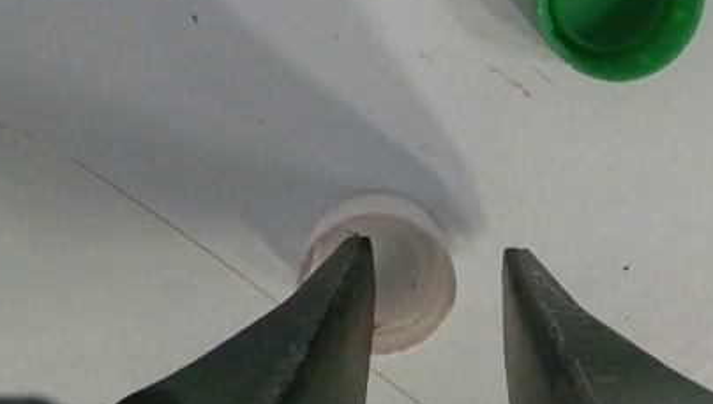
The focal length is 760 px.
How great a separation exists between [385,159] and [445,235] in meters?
0.021

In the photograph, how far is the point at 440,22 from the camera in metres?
0.145

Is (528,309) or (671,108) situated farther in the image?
(671,108)

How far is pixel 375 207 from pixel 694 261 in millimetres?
70

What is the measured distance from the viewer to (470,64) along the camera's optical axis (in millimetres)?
147

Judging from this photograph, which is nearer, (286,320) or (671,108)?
(286,320)

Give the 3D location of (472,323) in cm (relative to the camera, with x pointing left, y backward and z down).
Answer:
(-2.6, -16.5, 2.6)

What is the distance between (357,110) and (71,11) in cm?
5.7

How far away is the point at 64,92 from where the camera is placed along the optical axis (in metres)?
0.153

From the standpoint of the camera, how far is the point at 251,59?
0.149 meters

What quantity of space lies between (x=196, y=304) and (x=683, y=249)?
0.344 ft

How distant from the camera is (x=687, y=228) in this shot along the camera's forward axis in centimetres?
15.6

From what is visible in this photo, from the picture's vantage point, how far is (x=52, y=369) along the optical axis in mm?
173

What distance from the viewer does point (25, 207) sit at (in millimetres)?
161

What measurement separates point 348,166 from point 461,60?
3.1 centimetres

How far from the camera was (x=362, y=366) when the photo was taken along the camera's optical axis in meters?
0.160

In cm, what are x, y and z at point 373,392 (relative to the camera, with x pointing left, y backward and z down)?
(-0.4, -17.1, 4.2)

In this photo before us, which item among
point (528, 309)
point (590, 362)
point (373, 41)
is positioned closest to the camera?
point (590, 362)

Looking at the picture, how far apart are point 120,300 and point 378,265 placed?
0.180 feet

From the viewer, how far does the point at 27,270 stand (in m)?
0.166

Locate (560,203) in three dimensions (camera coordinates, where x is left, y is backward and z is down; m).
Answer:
(-0.043, -0.155, 0.000)

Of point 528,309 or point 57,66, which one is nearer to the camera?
point 528,309

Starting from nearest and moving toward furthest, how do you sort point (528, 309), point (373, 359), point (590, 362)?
point (590, 362)
point (528, 309)
point (373, 359)
